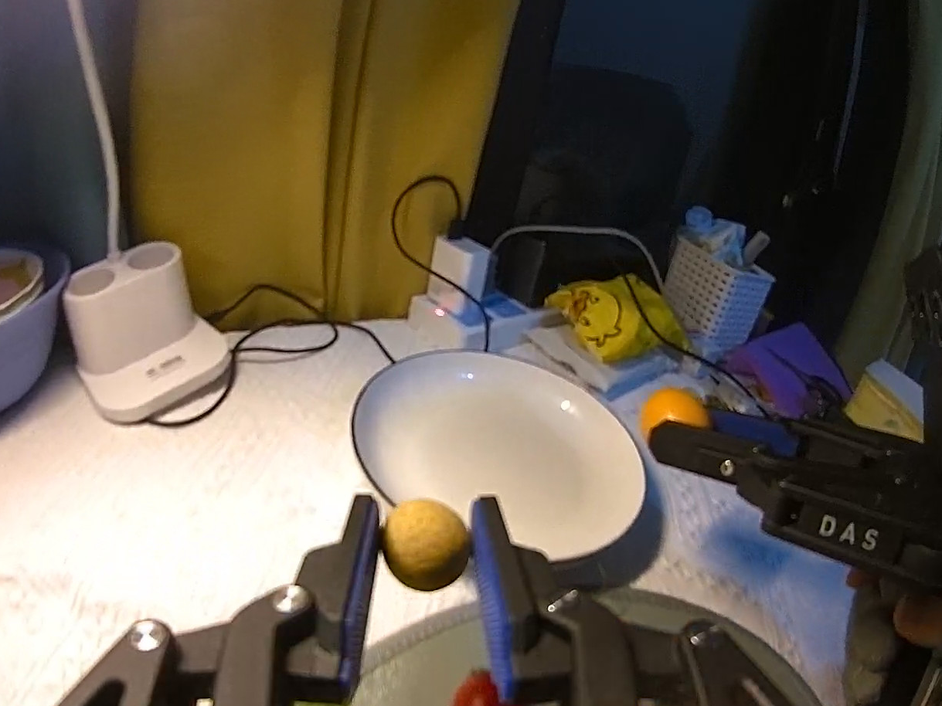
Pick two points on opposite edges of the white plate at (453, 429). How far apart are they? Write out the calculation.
Actual span ≈ 17.8 cm
Edge pixels: (359, 395), (644, 500)
Apparent span = √((644 - 359)² + (500 - 395)²) = 304 px
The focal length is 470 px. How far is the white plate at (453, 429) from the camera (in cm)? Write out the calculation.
Depth = focal length · actual span / apparent span = 470 · 17.8 / 304 = 27.5 cm
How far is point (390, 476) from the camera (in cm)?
25.3
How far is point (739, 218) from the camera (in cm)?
79.6
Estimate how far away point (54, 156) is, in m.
0.196
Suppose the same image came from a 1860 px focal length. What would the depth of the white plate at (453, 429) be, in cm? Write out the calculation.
Depth = focal length · actual span / apparent span = 1860 · 17.8 / 304 = 108.9 cm
